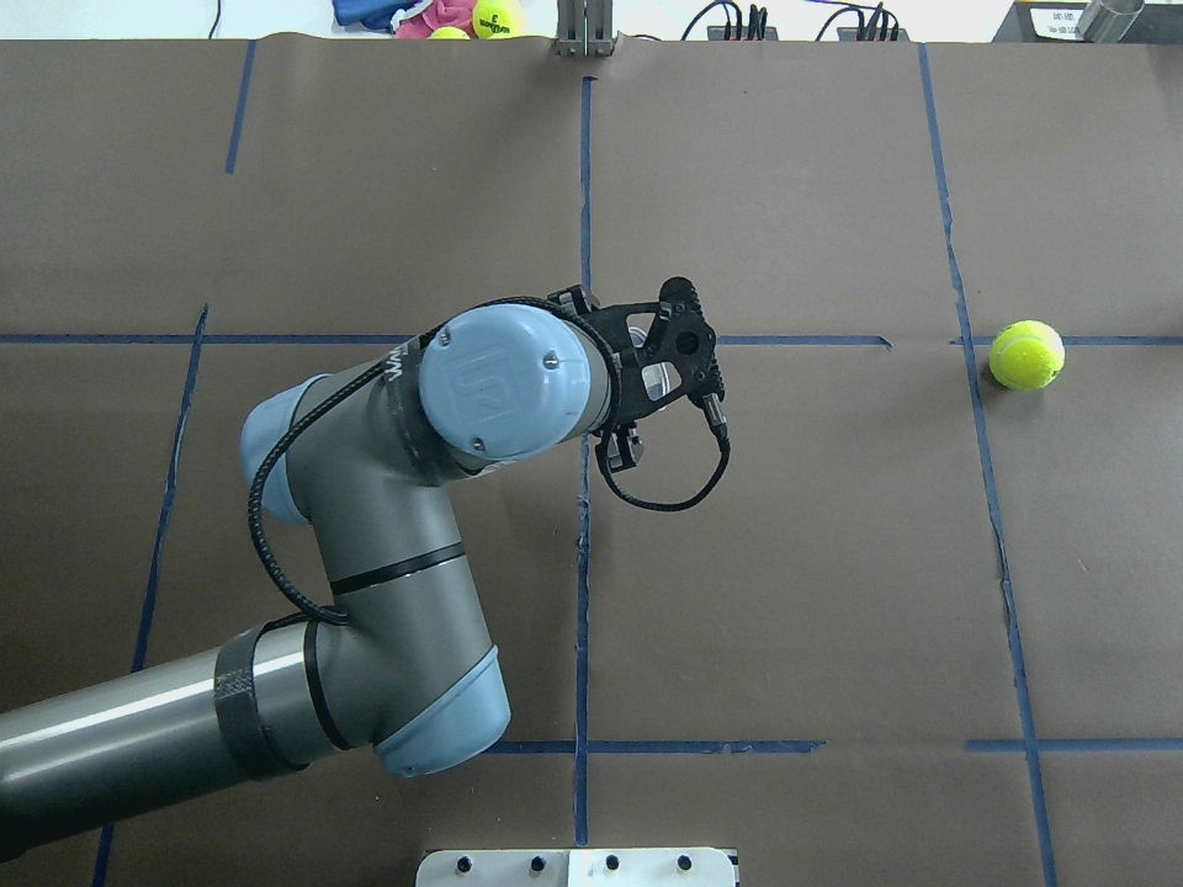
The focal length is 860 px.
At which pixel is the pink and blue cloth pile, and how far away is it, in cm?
(399, 19), 115.7 cm
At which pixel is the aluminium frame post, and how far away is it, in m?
(584, 27), 0.991 m
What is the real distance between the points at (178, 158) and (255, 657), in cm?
74.1
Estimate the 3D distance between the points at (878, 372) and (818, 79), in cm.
38.4
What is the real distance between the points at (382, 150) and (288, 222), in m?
0.135
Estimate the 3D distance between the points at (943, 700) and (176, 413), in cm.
78.1
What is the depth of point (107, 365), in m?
0.886
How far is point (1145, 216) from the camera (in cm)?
95.6
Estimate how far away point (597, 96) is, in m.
1.016
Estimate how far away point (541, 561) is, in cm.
81.7
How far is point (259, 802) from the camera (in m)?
0.738
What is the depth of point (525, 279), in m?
0.926
